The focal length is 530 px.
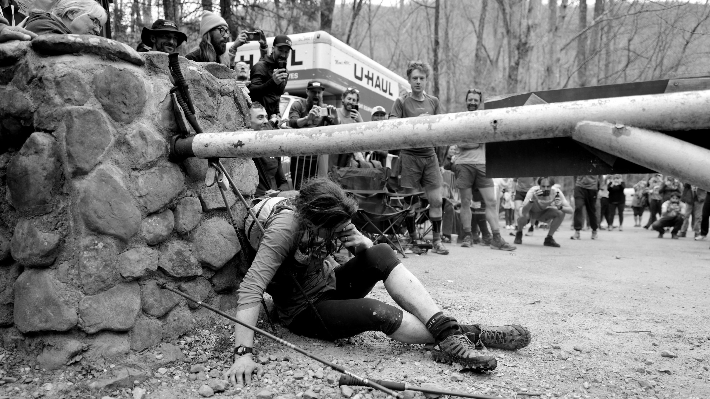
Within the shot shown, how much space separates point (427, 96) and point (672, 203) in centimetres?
813

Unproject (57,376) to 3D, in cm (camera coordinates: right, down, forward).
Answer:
(-138, 82, 245)

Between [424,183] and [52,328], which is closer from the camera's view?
[52,328]

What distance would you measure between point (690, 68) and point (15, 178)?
26563 mm

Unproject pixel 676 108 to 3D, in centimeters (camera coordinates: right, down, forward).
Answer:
(123, -35, 203)

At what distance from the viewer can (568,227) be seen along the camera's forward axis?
14258 millimetres

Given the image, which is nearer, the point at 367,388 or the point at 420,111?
the point at 367,388

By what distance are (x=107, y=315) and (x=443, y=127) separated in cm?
185

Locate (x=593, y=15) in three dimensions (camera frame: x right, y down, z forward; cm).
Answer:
(803, -619, 1781)

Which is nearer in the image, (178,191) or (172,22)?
(178,191)

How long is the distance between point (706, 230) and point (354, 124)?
10.8 metres

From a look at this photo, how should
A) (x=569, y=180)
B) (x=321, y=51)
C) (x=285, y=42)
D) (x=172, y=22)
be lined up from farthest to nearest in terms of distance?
(x=569, y=180) → (x=321, y=51) → (x=285, y=42) → (x=172, y=22)

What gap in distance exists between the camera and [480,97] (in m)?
7.27

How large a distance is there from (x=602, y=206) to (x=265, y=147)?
1280 cm

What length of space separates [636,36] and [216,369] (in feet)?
88.9

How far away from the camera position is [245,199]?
3479 mm

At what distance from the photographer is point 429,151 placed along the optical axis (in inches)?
256

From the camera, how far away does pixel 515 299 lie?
4.35 meters

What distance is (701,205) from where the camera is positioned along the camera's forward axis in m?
11.9

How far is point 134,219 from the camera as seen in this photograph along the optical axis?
269 centimetres

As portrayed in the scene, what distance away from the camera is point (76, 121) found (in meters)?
2.57

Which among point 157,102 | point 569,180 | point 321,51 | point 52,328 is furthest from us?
point 569,180

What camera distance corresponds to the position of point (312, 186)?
110 inches
